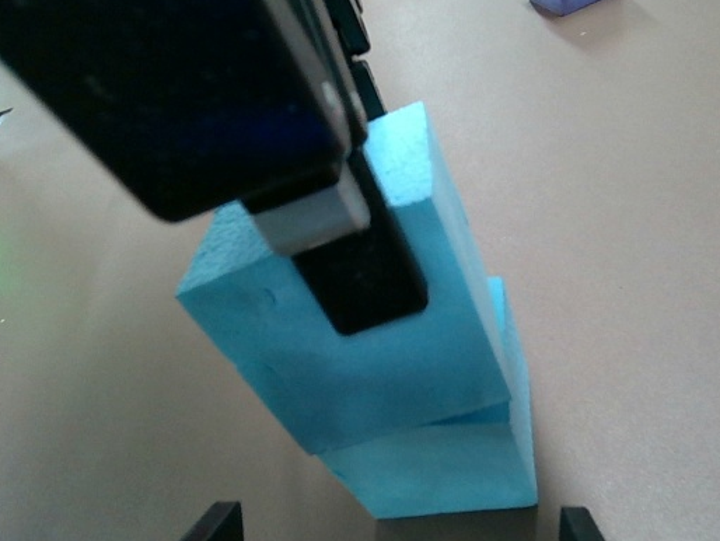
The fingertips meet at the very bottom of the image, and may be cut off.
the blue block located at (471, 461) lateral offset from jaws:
2.0 cm to the right
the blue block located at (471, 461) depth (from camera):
16.7 cm
